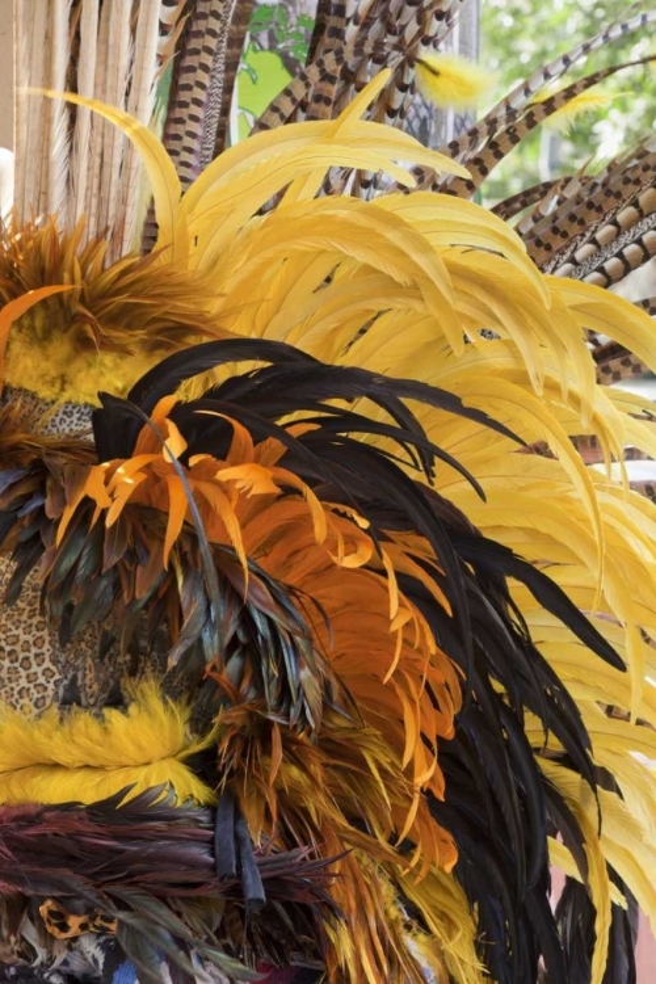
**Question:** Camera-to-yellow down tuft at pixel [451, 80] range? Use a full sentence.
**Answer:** The z-distance from the camera to the yellow down tuft at pixel [451, 80] is 2.04 meters.

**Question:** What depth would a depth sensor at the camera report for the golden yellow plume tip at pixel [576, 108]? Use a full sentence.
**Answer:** The depth at the golden yellow plume tip at pixel [576, 108] is 2.04 meters.

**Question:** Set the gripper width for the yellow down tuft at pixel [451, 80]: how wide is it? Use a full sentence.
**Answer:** The yellow down tuft at pixel [451, 80] is roughly 0.07 meters across.

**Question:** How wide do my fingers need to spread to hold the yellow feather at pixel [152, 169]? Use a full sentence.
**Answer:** Measured across, the yellow feather at pixel [152, 169] comes to 0.03 meters.

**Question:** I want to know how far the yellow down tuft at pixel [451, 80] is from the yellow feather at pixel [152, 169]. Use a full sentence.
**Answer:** The straight-line distance between the yellow down tuft at pixel [451, 80] and the yellow feather at pixel [152, 169] is 0.53 meters.

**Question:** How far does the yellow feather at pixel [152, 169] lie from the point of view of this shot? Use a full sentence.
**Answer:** Along the camera's viewing axis, the yellow feather at pixel [152, 169] is 1.67 meters out.

